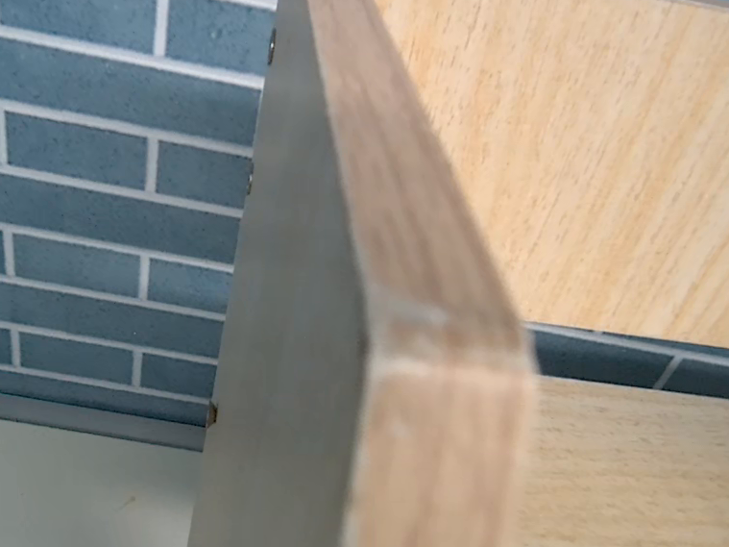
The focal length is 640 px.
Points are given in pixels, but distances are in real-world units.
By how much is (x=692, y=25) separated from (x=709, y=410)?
15.5 centimetres

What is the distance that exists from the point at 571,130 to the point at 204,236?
28.2 cm

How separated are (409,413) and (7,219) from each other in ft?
1.396

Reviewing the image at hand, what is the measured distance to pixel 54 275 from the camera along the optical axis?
0.425m

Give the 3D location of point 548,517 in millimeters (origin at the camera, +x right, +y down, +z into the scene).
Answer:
(53, 68, 209)

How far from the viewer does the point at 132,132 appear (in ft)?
1.198

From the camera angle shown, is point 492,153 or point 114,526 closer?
point 492,153

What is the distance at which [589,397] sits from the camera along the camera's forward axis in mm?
256

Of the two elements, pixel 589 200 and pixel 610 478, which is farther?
pixel 610 478

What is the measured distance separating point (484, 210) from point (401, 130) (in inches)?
4.98

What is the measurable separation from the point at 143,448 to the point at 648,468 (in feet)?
1.139

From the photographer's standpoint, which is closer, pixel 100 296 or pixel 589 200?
pixel 589 200

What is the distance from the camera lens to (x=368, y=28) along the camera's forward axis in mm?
86

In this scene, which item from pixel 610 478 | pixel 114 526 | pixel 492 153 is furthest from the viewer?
pixel 114 526

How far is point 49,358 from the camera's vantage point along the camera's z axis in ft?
1.544

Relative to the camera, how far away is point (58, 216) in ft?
1.304

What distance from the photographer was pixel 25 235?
0.404m

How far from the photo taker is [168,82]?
13.74 inches

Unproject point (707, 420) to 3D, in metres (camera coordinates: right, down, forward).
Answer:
(0.126, 0.050, 0.266)

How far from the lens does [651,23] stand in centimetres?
16.6

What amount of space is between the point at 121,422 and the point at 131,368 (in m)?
0.038

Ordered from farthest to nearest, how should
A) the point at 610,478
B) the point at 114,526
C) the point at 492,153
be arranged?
the point at 114,526, the point at 610,478, the point at 492,153

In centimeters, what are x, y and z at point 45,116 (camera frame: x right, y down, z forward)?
(-19.1, -8.7, 35.7)
